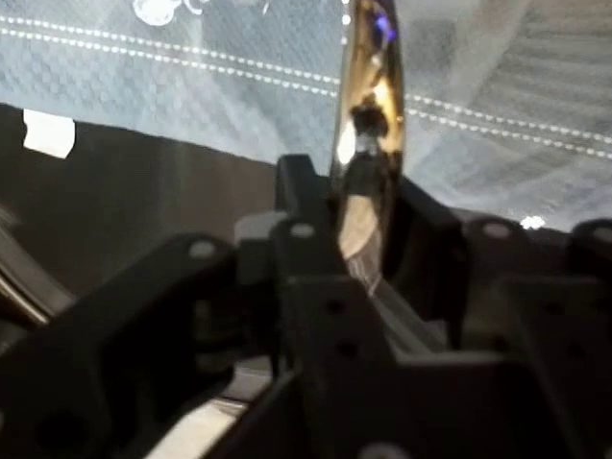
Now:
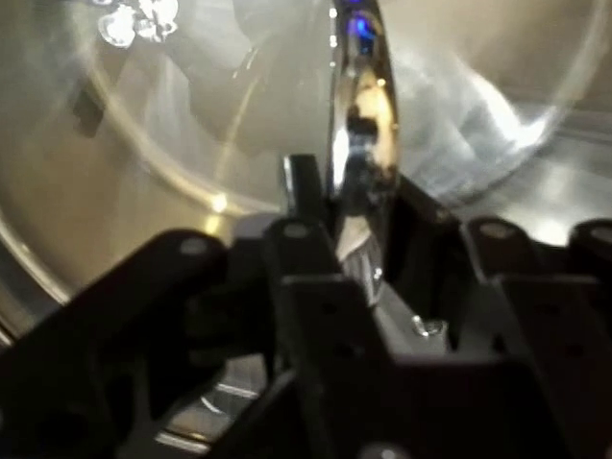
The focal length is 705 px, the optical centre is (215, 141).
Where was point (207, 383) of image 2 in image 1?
on the gripper
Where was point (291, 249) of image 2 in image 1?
on the gripper
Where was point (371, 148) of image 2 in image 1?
moved
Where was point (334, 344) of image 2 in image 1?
on the gripper
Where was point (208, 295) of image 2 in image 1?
on the gripper
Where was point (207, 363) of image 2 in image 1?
on the gripper
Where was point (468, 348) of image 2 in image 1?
on the gripper
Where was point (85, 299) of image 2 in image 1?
on the gripper
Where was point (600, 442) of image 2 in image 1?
on the gripper
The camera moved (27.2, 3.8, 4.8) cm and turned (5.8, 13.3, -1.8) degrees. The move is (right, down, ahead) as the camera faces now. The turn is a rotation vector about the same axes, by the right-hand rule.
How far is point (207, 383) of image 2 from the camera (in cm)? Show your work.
Match in image 1: it moves with the camera, so can't triangulate
Depth: about 12.5 cm
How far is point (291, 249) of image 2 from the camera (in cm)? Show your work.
Match in image 1: it moves with the camera, so can't triangulate
Depth: about 12.3 cm
